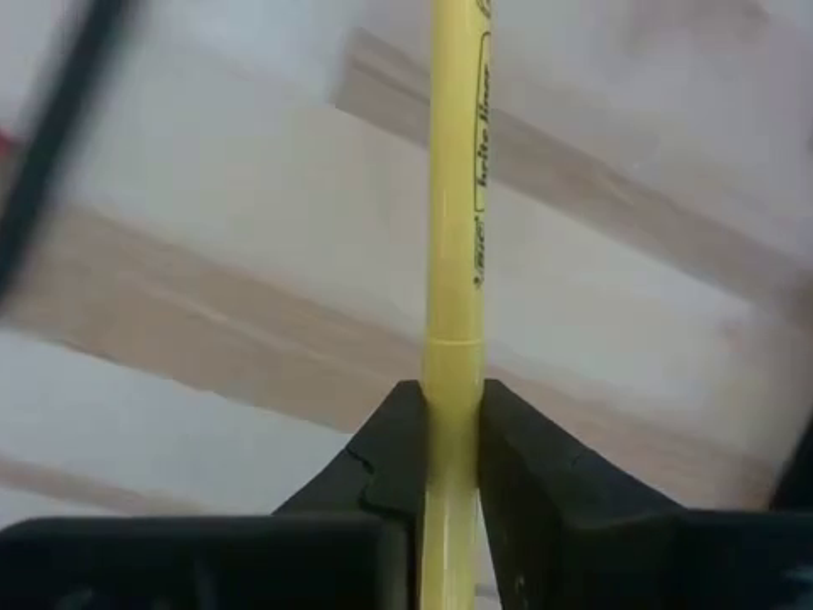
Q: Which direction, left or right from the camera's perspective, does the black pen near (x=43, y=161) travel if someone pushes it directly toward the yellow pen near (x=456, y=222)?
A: Right
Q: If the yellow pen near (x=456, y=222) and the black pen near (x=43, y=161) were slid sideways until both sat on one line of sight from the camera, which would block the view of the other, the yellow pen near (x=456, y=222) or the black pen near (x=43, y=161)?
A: The yellow pen
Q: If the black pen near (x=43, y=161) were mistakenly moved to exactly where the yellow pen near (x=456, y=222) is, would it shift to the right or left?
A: Right
